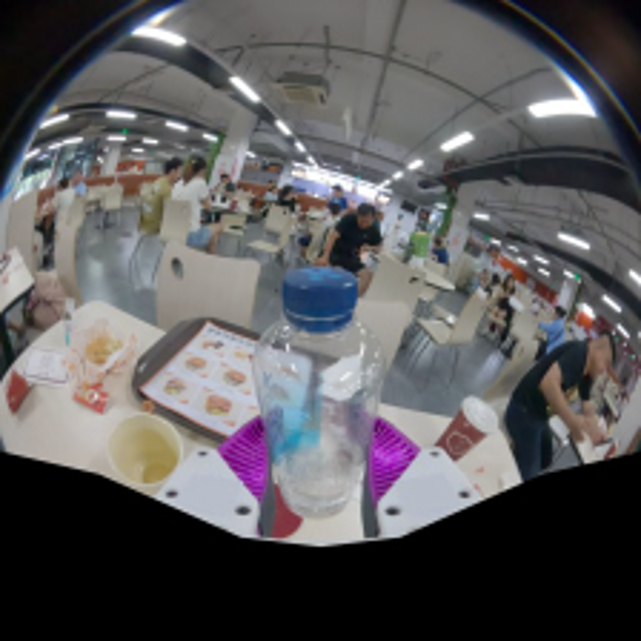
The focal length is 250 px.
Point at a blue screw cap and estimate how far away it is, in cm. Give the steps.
Position in the image: (321, 299)
Endpoints: (284, 300), (356, 300)
Apparent size = 356 - 284 = 72 px
Physical size ≈ 2.5 cm
Depth = focal length * physical size / apparent size = 250 * 2.5 / 72 = 8.7 cm
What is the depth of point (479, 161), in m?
3.756
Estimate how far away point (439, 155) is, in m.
4.722
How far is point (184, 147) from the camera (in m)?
5.338
